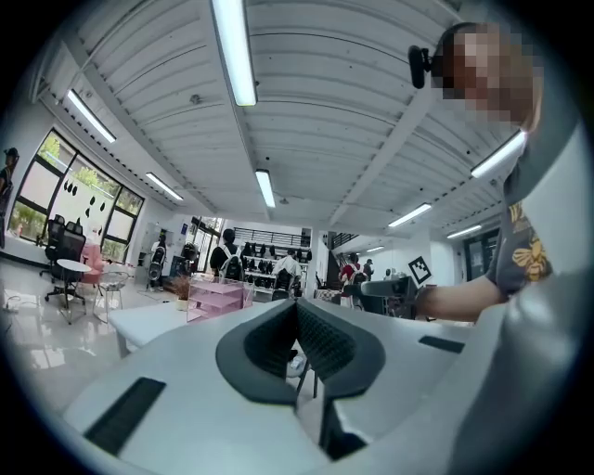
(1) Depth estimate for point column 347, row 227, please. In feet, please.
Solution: That's 14.6 feet.
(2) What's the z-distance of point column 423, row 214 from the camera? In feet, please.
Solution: Somewhere near 10.0 feet.
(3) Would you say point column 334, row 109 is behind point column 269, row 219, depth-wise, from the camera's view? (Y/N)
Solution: N
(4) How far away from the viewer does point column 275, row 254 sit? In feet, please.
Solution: Estimated at 12.0 feet.
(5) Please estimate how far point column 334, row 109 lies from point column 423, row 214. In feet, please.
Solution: I'd say 12.1 feet.
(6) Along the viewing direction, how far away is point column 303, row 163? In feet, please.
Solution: About 7.1 feet from the camera.
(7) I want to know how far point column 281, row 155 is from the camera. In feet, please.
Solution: It's roughly 6.7 feet from the lens.
